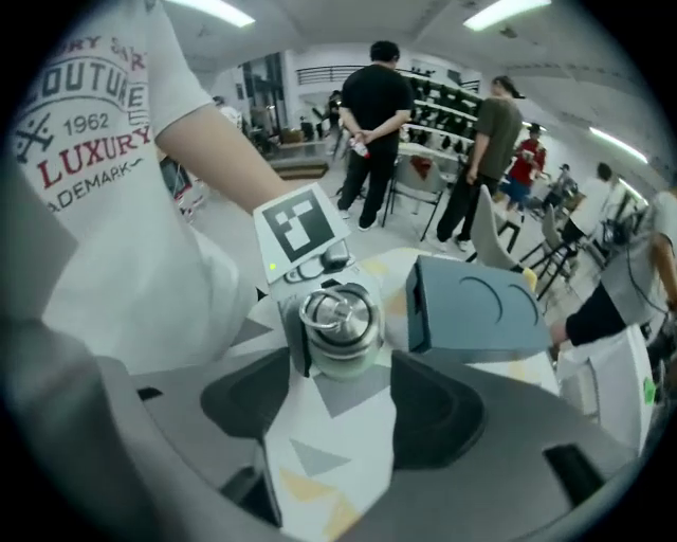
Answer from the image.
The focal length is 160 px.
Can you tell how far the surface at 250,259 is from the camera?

5 feet.

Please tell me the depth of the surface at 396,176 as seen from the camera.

4 feet.

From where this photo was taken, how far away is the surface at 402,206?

6 feet.

